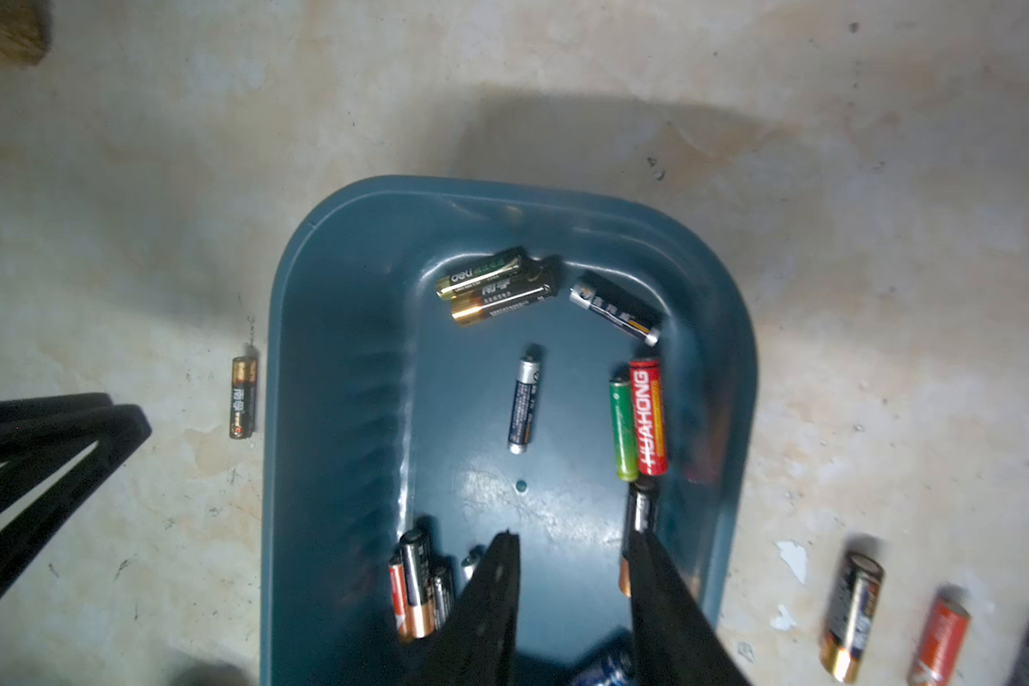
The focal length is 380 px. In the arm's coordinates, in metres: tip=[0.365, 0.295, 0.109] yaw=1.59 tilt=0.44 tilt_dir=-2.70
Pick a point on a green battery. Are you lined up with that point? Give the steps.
Green battery: pixel (619, 384)
Where the gripper would land: (602, 440)
Gap right in the picture ≈ 0.008 m
Gap up in the picture ≈ 0.027 m
Picture right, in the arm's axes = (cos(yaw), sin(yaw)) = (cos(1.59), sin(1.59)) = (-0.019, 1.000)
Picture up, in the arm's axes = (-sin(yaw), cos(yaw)) = (-1.000, -0.019)
Move = gap right × picture right + gap up × picture up = 0.008 × (-0.019, 1.000) + 0.027 × (-1.000, -0.019) = (-0.027, 0.007) m
Goal = tip + move = (0.365, 0.295) + (-0.027, 0.007) = (0.338, 0.302) m
Distance to move = √((-0.027)² + 0.007²) = 0.028 m
Lined up (within 0.02 m)? 0.028 ≥ 0.02, so no
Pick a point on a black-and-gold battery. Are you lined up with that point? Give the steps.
Black-and-gold battery: pixel (242, 401)
Where the gripper would land: (602, 440)
Gap right in the picture ≈ -0.201 m
Gap up in the picture ≈ 0.009 m
Picture right, in the arm's axes = (cos(yaw), sin(yaw)) = (cos(1.59), sin(1.59)) = (-0.019, 1.000)
Picture up, in the arm's axes = (-sin(yaw), cos(yaw)) = (-1.000, -0.019)
Move = gap right × picture right + gap up × picture up = -0.201 × (-0.019, 1.000) + 0.009 × (-1.000, -0.019) = (-0.005, -0.201) m
Goal = tip + move = (0.365, 0.295) + (-0.005, -0.201) = (0.360, 0.094) m
Distance to move = √((-0.005)² + (-0.201)²) = 0.201 m
Lined up (within 0.02 m)? 0.201 ≥ 0.02, so no
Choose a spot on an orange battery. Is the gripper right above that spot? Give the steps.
Orange battery: pixel (947, 625)
Where the gripper would land: (602, 440)
Gap right in the picture ≈ 0.142 m
Gap up in the picture ≈ -0.063 m
Picture right, in the arm's axes = (cos(yaw), sin(yaw)) = (cos(1.59), sin(1.59)) = (-0.019, 1.000)
Picture up, in the arm's axes = (-sin(yaw), cos(yaw)) = (-1.000, -0.019)
Move = gap right × picture right + gap up × picture up = 0.142 × (-0.019, 1.000) + (-0.063) × (-1.000, -0.019) = (0.060, 0.143) m
Goal = tip + move = (0.365, 0.295) + (0.060, 0.143) = (0.425, 0.438) m
Distance to move = √(0.060² + 0.143²) = 0.155 m
Lined up (within 0.02 m)? 0.155 ≥ 0.02, so no
